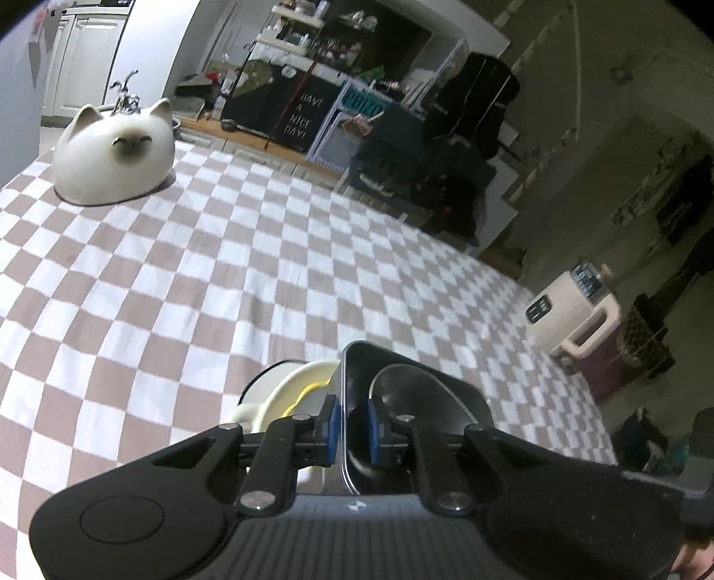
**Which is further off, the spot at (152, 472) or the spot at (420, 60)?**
spot at (420, 60)

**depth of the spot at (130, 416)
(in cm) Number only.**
20.5

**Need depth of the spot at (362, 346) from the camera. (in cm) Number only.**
18.9

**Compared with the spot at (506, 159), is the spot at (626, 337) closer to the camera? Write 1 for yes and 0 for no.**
1

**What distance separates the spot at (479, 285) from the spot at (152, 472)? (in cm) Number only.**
70.6

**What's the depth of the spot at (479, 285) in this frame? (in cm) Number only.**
68.2

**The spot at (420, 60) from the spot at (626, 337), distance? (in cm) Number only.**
220.5

